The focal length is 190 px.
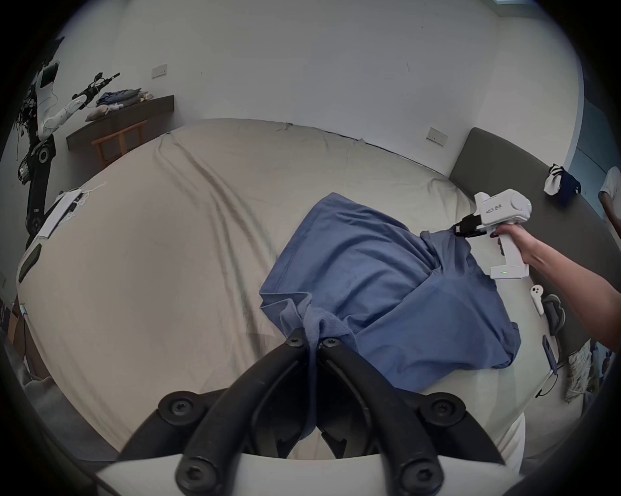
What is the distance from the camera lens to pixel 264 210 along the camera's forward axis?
35.9 cm

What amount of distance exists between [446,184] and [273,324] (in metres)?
1.267

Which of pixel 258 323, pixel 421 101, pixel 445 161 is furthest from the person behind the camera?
pixel 445 161

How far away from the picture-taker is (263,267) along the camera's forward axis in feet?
0.867

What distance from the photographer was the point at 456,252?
34.4cm

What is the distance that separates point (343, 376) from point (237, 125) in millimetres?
1229

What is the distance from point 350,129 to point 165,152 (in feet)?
3.633

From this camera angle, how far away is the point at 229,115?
103.3cm

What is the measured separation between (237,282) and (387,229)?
1.019ft

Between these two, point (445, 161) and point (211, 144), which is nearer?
point (211, 144)

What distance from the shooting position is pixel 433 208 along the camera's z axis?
0.573m

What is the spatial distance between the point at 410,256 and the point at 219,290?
338mm

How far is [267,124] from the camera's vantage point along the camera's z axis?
97.7 cm

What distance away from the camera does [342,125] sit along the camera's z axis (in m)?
1.083

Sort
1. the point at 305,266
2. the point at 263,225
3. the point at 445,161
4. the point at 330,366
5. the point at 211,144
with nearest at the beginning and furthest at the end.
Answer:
the point at 330,366 → the point at 305,266 → the point at 263,225 → the point at 211,144 → the point at 445,161

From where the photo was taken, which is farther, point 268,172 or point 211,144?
point 211,144

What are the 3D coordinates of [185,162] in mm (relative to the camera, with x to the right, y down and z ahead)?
(-397, -272, 469)

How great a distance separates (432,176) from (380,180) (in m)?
0.617

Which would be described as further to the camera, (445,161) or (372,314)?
(445,161)

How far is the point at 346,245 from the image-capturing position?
0.327 meters

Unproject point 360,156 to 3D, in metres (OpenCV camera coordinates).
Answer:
(0.238, -0.435, 0.802)

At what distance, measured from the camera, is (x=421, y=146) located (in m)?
1.093

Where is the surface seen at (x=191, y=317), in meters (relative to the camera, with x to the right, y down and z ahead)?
(-0.147, 0.086, 0.191)
